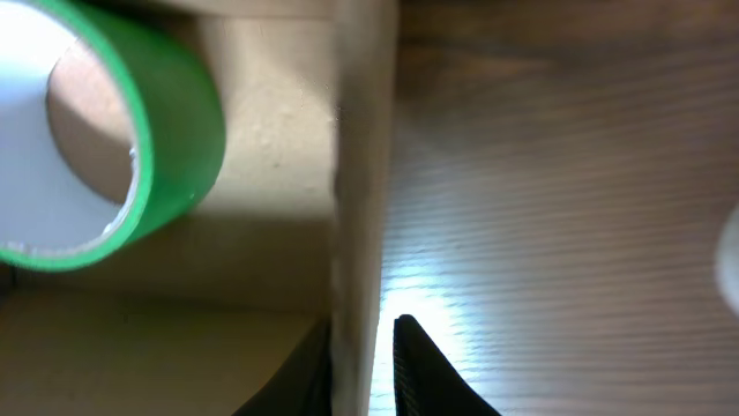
Q: Specify the displacement of the fingertips to the green tape roll at (65, 227), resolved along the gripper's left-right, up-down and forward-back axes. Reply in plain English.
A: That's 11.5 cm to the left, 0.5 cm up and 5.2 cm forward.
